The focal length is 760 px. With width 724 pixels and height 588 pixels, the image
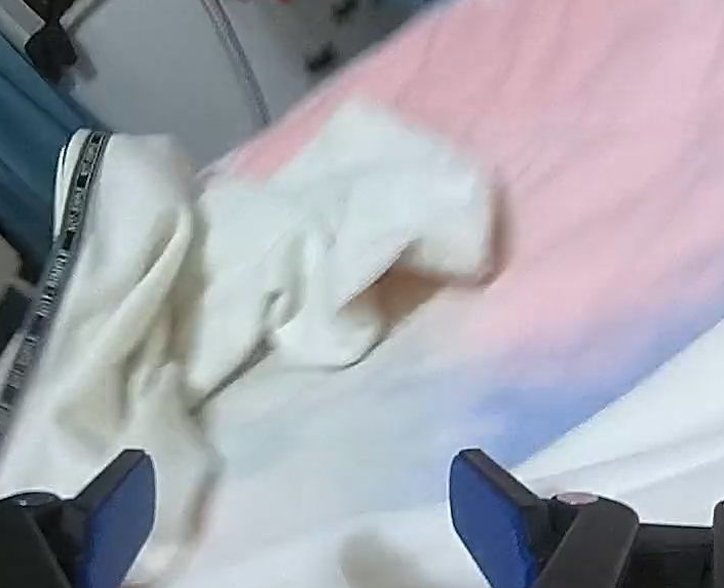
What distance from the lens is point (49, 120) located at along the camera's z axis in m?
1.68

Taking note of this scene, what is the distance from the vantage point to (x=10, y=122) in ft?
5.49

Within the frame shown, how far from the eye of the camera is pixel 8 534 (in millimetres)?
77

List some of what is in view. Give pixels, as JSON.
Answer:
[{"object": "bedsheet", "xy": [645, 128]}]

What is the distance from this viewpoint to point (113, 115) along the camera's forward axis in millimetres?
1673
